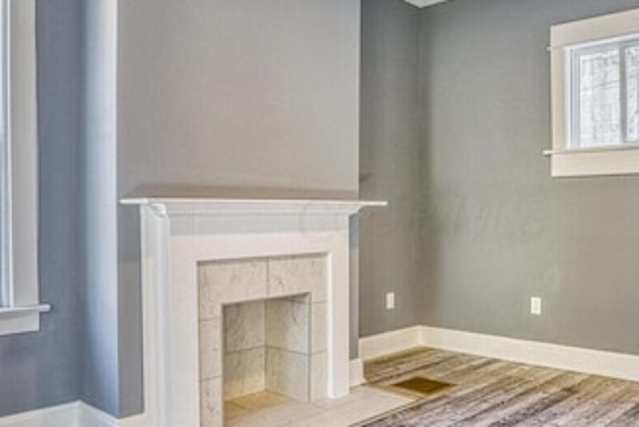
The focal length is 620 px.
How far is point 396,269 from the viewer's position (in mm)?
4972

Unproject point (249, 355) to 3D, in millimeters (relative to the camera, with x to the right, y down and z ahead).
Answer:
(-403, 875, 3936)

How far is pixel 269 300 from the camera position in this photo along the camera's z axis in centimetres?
397

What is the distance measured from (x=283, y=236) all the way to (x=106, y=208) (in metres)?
0.89

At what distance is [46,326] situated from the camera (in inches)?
129

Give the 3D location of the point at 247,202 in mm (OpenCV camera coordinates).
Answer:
(-346, -54, 3284)

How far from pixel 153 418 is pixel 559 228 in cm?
288

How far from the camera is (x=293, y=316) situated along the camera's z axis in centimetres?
384

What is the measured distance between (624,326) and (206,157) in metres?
2.86

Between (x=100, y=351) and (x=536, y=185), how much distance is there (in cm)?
302

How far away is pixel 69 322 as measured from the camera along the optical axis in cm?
335

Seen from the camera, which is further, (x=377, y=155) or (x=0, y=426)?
(x=377, y=155)

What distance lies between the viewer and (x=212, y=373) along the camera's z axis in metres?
3.29

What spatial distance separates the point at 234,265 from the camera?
336 centimetres

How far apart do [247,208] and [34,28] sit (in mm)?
1300

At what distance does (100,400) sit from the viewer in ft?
10.5

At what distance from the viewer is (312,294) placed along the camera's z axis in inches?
146

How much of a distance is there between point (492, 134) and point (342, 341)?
2.04 m

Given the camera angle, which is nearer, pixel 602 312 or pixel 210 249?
pixel 210 249

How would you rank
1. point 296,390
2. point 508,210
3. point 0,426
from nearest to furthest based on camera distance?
1. point 0,426
2. point 296,390
3. point 508,210

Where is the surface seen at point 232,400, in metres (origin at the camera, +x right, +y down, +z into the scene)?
(-0.49, 1.11, 3.79)

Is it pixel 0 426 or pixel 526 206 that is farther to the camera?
pixel 526 206

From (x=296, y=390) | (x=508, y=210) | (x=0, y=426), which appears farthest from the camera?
(x=508, y=210)
